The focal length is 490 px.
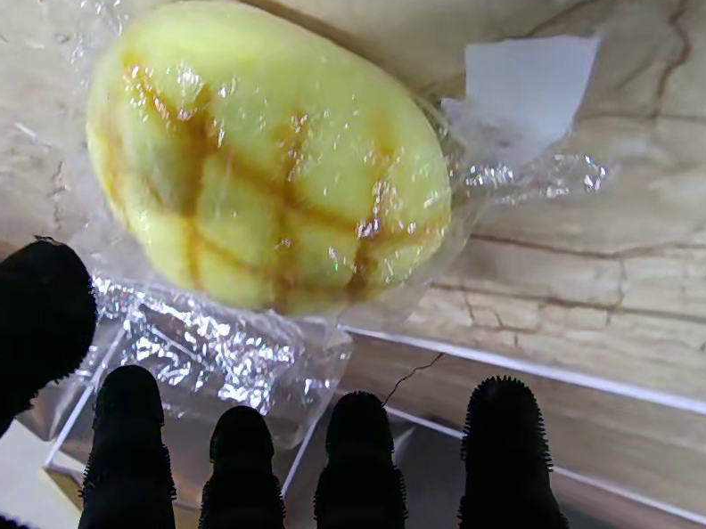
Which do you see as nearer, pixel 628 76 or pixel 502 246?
pixel 628 76

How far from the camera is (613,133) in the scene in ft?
0.388

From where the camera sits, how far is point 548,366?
0.264m

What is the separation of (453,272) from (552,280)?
0.037m

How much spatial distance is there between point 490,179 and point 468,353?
17.0 centimetres

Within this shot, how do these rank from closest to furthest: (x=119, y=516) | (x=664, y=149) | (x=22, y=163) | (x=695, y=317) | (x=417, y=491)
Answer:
(x=119, y=516)
(x=664, y=149)
(x=695, y=317)
(x=22, y=163)
(x=417, y=491)

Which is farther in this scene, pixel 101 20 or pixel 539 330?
pixel 539 330

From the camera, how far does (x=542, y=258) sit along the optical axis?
0.174 meters

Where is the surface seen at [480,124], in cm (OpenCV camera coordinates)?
(3.0, -3.4, 13.0)

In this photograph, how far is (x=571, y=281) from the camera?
0.591 ft

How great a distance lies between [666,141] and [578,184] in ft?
0.075

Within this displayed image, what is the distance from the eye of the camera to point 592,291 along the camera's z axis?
181 millimetres

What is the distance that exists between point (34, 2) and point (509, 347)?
0.817ft

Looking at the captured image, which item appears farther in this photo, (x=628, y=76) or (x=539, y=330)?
(x=539, y=330)

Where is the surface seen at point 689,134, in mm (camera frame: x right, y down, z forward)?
(65, -25, 113)

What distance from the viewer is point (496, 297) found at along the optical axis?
0.214m

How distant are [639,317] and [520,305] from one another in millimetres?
40

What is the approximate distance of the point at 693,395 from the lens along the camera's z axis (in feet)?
0.743

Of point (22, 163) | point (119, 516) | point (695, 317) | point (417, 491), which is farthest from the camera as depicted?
point (417, 491)

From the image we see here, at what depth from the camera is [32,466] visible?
0.523 meters

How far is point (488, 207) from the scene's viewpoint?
0.159 meters

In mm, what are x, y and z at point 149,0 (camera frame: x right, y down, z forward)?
(-55, -72, 128)

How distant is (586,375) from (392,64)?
0.193 m
